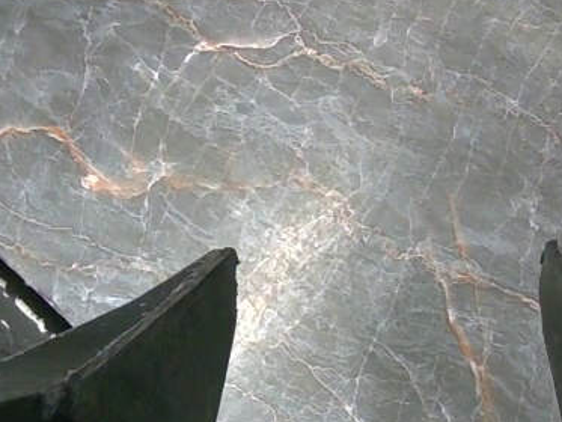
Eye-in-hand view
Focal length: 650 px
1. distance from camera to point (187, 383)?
~11.7 cm.
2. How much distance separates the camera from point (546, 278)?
~13.5 cm.
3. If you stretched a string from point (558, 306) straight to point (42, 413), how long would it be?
~9.4 cm.
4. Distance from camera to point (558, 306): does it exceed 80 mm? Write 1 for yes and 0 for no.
1
